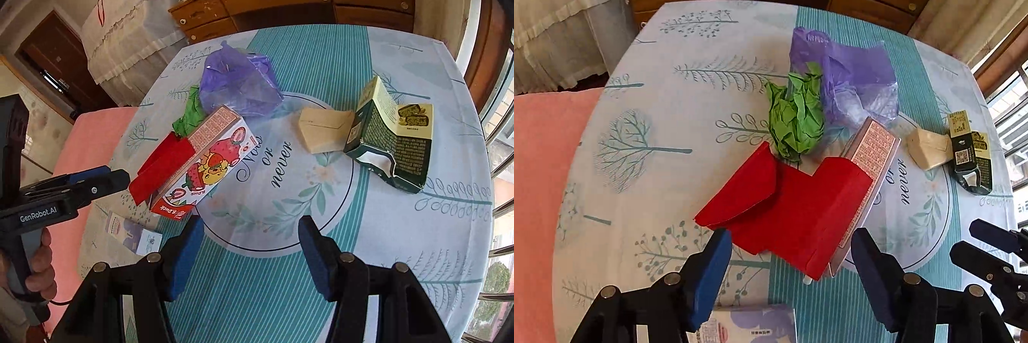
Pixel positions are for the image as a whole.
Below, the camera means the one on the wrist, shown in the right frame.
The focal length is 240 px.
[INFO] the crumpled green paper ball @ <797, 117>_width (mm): 49
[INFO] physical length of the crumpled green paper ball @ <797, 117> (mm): 84
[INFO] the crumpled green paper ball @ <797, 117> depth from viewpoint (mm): 194
